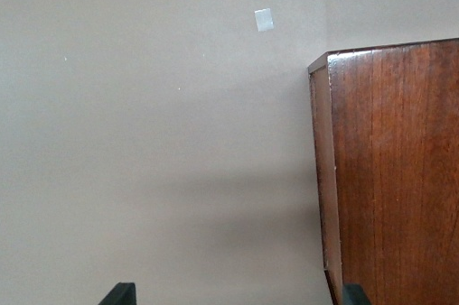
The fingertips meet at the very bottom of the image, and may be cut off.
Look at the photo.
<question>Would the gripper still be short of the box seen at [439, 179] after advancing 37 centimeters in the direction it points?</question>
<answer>nope</answer>
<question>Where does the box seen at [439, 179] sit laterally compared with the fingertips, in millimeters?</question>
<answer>right by 190</answer>
